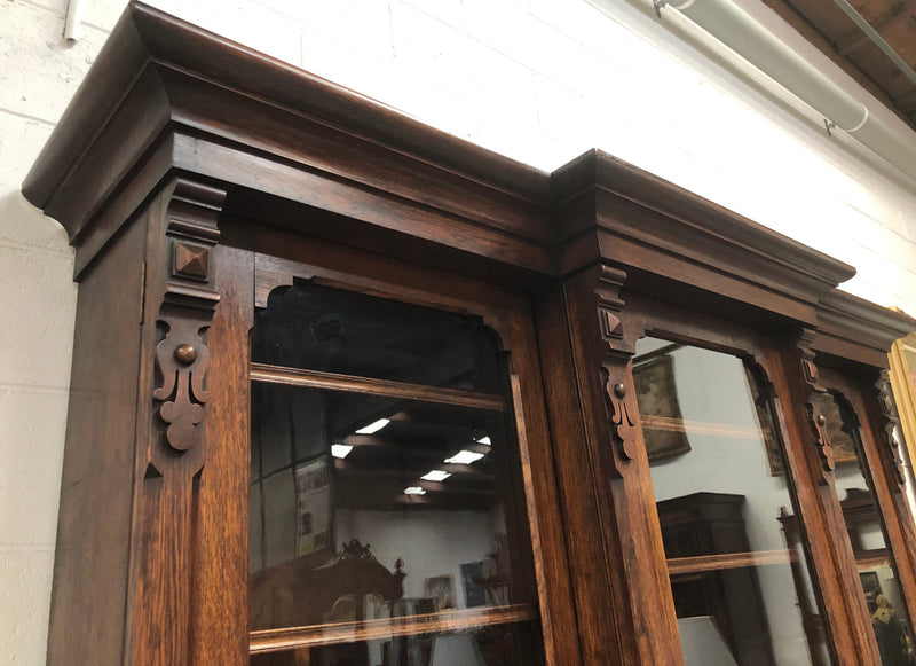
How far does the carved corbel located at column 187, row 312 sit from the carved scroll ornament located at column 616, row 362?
0.63 m
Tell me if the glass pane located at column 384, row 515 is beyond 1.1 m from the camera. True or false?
true
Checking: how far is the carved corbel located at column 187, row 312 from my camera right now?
1.24 m
